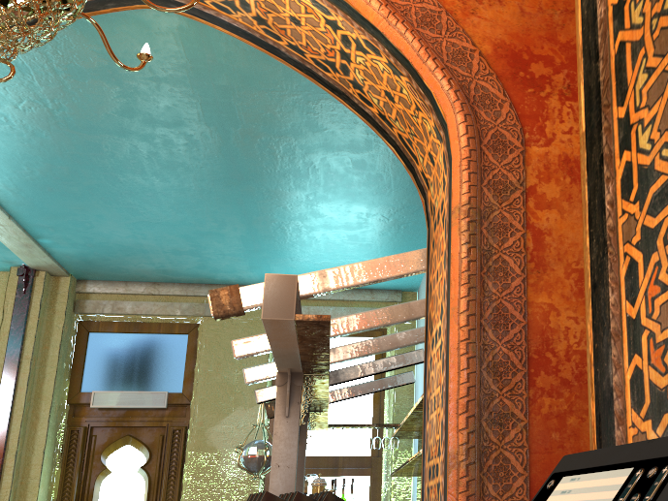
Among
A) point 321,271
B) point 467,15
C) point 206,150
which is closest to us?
point 467,15

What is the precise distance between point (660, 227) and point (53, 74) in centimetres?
602

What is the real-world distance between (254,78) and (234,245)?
4003 mm

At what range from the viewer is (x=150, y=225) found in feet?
31.7

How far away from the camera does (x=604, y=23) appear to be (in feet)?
5.48

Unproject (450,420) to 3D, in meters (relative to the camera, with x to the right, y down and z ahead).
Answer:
(0.53, 0.75, 3.63)

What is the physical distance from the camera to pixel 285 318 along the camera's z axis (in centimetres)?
466

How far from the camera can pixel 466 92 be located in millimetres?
4124

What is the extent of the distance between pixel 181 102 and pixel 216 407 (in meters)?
5.55

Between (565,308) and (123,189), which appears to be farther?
(123,189)

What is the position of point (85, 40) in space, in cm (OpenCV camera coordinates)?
(-164, -141, 613)

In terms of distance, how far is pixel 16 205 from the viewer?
30.5ft

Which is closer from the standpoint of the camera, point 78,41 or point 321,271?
point 321,271

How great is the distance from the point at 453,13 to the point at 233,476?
8193mm

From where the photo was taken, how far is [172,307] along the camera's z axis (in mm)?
11749

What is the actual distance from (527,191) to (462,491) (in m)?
1.47

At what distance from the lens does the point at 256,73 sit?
635cm

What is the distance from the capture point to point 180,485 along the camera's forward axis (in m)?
11.3

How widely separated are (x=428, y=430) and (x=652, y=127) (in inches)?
131

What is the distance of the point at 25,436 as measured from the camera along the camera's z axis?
431 inches

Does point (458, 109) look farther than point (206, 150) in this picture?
No

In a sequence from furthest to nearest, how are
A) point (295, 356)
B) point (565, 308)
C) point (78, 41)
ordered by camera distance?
point (78, 41), point (295, 356), point (565, 308)

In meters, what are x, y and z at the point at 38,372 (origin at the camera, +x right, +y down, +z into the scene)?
(-3.51, 1.52, 11.21)
